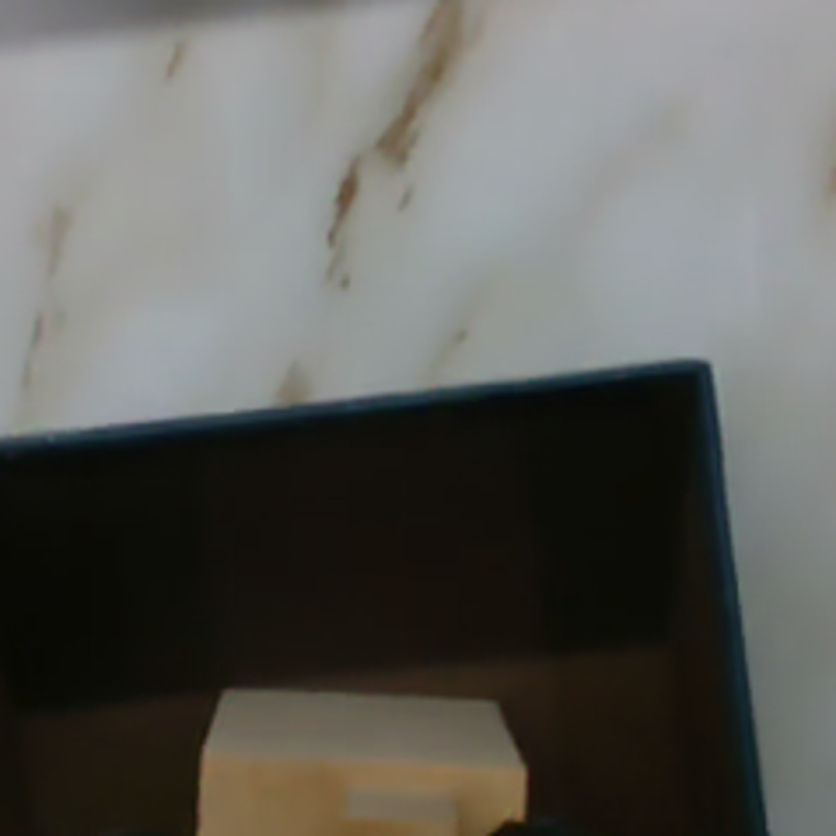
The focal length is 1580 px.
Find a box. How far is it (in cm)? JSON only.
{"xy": [435, 543], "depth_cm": 34.0}
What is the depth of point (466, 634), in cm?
34.1
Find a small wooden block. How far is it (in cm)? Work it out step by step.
Pixel: (358, 781)
Opposite edges: (201, 801), (522, 801)
Span in pixels = 522 - 201 = 321 px
Physical span ≈ 5.7 cm
Depth = focal length × physical span / span in pixels = 1580 × 5.7 / 321 = 28.1 cm
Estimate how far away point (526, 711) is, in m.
0.341
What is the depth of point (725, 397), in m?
0.342
